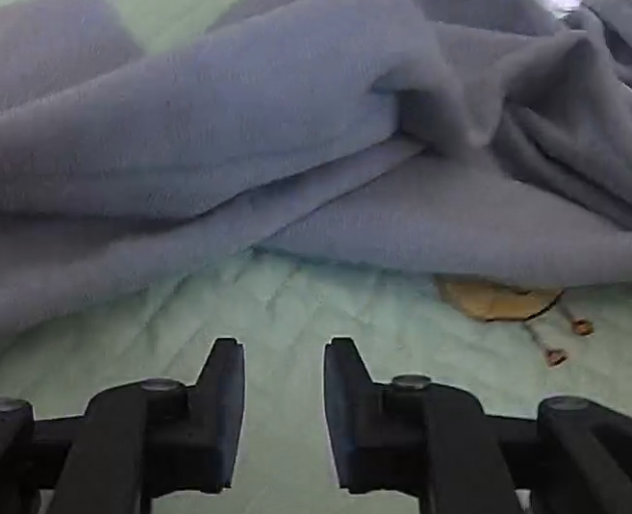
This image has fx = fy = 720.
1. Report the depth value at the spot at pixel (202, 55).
about 8 inches
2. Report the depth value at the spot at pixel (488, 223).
about 10 inches
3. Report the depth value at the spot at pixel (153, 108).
about 8 inches
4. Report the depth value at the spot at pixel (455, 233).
about 10 inches
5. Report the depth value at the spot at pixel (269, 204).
about 9 inches
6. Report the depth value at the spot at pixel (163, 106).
about 8 inches
